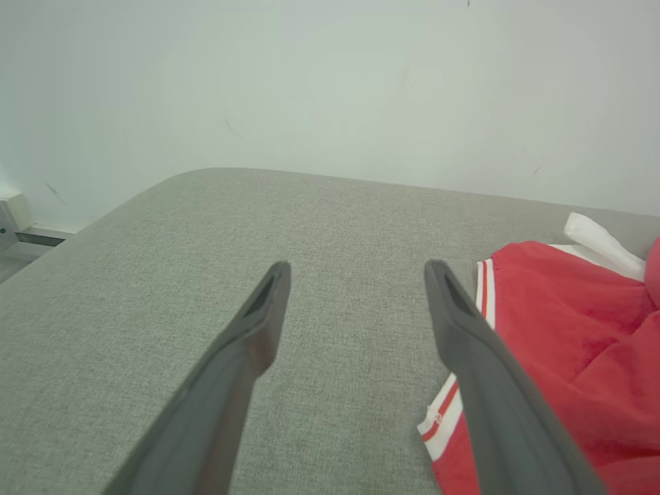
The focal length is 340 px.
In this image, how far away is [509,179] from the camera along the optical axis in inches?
24.57

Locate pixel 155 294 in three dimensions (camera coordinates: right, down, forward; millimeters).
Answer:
(-138, 37, 270)

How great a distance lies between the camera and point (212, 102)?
648mm

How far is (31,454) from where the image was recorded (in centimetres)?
17.5

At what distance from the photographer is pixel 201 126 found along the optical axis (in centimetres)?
67.2

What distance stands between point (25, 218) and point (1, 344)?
2.578 ft

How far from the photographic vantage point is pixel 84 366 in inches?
8.54

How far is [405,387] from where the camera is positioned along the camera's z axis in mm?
202

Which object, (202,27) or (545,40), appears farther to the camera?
(202,27)

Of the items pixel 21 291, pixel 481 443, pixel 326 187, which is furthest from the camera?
pixel 326 187

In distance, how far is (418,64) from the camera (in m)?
0.561

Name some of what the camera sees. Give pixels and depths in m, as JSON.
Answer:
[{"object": "garment", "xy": [607, 350], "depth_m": 0.195}]

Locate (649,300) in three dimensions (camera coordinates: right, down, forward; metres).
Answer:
(0.242, 0.039, 0.227)

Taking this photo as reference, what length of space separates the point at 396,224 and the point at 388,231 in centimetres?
2.0

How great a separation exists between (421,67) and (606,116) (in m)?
0.335

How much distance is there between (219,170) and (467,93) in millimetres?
439

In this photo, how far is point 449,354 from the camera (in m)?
0.084

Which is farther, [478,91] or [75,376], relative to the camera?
[478,91]
